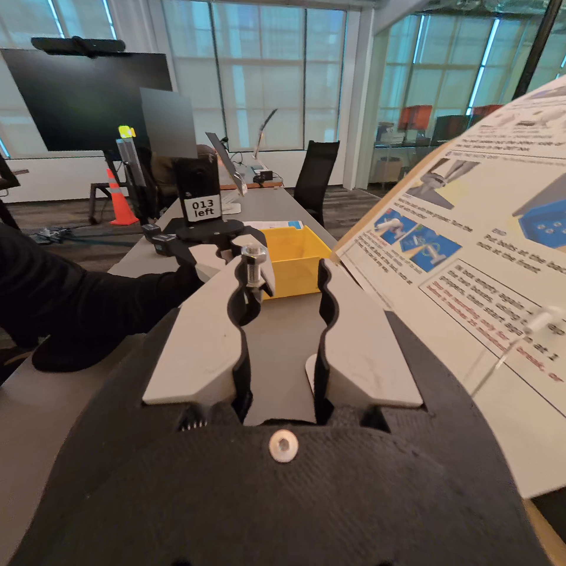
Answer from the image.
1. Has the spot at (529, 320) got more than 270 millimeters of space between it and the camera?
No.
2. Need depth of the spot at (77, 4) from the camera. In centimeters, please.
About 341.2 centimeters.
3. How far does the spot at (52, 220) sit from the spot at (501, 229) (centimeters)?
Around 517.7 centimeters.
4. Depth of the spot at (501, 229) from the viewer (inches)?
Maybe 7.6 inches.
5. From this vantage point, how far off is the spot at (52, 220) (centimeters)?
Estimated at 365.9 centimeters.
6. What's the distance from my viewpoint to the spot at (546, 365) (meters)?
The spot at (546, 365) sits about 0.132 meters away.
